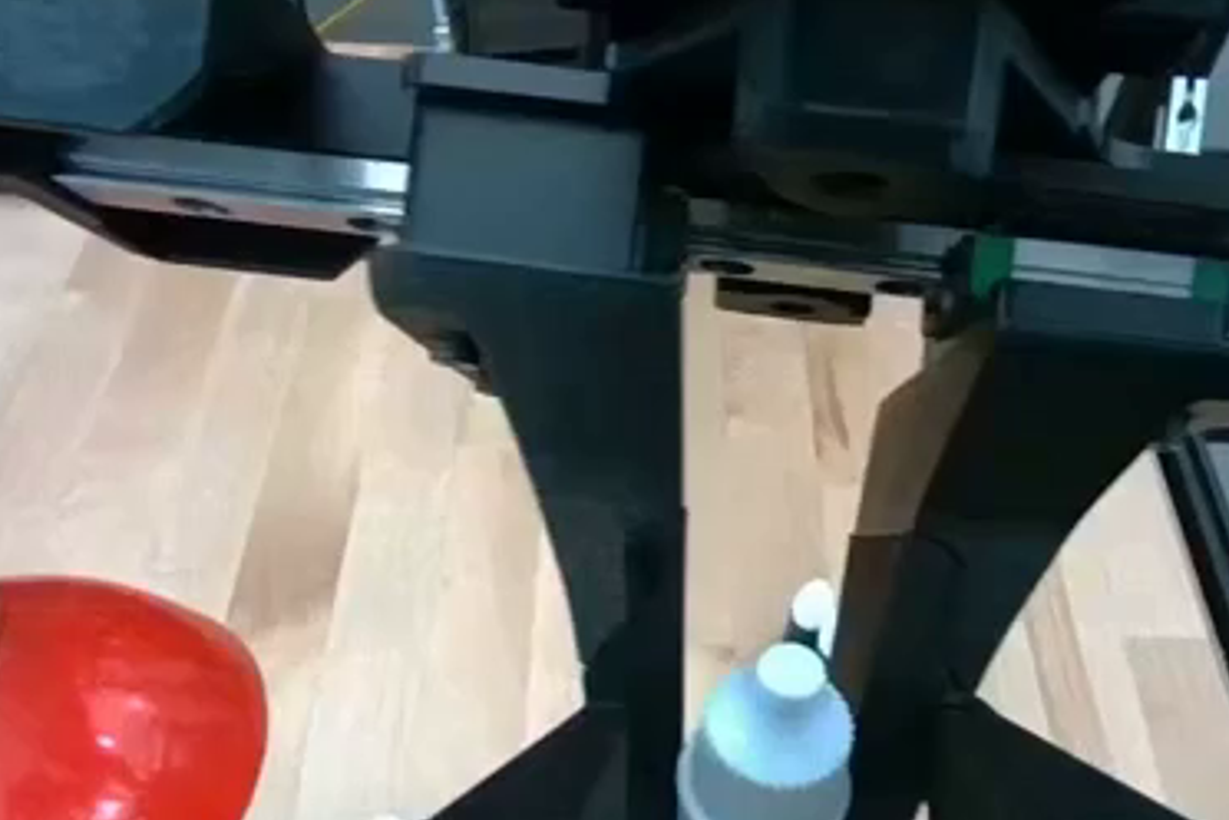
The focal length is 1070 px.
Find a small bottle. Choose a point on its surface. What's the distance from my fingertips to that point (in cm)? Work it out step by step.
Where the fingertips would meet: at (786, 754), depth: about 11.0 cm
Small bottle: at (761, 765), depth: about 10.6 cm
Forward = object depth - fingertip depth = 10.6 - 11.0 = -0.4 cm
Right of the fingertips: about -0.3 cm
Down from the fingertips: about 0.1 cm
Distance = sqrt(forward^2 + right^2 + down^2) = sqrt((-0.4)^2 + (-0.3)^2 + 0.1^2) = 0.5 cm
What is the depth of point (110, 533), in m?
0.513
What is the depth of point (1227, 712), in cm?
49.4
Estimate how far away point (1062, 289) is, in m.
0.102
